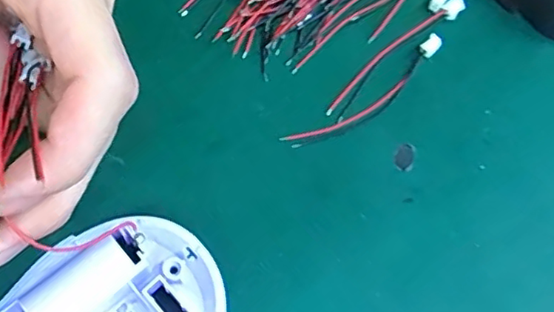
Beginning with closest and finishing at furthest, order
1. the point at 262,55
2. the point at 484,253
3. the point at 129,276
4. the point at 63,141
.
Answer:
the point at 63,141, the point at 129,276, the point at 484,253, the point at 262,55

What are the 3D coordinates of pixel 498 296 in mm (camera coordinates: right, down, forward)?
(66, 42, 193)

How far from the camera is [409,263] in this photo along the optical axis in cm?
19.5

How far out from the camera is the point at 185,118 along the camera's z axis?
0.207 metres

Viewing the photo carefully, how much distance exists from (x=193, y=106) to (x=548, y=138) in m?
0.123

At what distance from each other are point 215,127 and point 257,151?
1.7 cm

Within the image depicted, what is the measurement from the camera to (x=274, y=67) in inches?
8.65

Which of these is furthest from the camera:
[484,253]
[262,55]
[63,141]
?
[262,55]

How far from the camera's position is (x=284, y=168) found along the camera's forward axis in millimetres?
204

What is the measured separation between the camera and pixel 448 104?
218 millimetres

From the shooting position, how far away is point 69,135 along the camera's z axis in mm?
140

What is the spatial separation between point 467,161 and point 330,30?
0.067m

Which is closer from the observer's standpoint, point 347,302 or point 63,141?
point 63,141

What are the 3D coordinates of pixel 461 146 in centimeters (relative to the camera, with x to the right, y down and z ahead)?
(6.2, -0.4, 21.3)

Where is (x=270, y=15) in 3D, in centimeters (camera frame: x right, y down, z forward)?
(-0.3, -5.4, 22.3)

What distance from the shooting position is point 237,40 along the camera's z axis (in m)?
0.221

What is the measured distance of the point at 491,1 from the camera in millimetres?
239

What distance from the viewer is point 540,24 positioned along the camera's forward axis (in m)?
0.235

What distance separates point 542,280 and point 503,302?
15 millimetres

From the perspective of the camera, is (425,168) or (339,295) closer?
(339,295)

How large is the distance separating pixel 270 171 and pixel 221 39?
5.6 cm

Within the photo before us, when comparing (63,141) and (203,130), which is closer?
(63,141)
